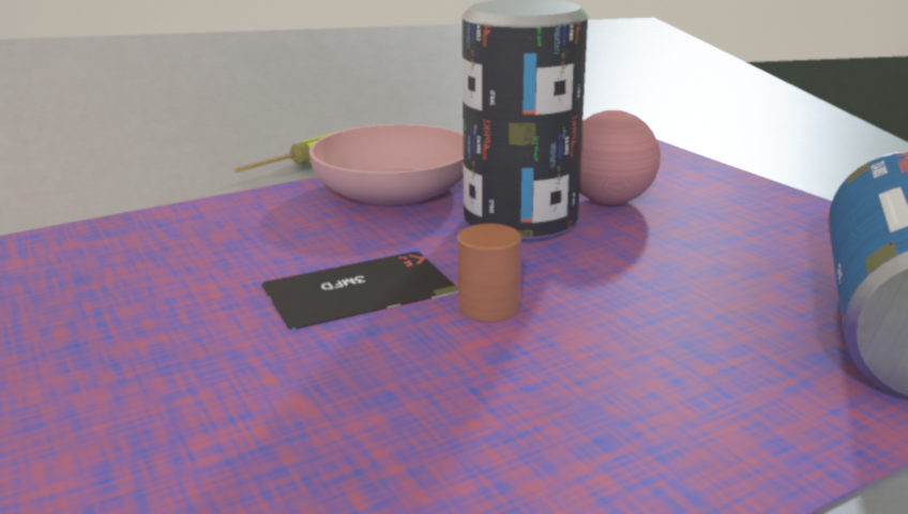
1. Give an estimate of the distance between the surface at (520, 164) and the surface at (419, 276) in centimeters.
8.1cm
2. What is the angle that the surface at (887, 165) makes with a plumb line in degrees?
66°
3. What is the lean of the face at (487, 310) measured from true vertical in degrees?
0°
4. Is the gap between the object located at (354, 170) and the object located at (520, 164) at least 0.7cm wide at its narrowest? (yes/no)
yes
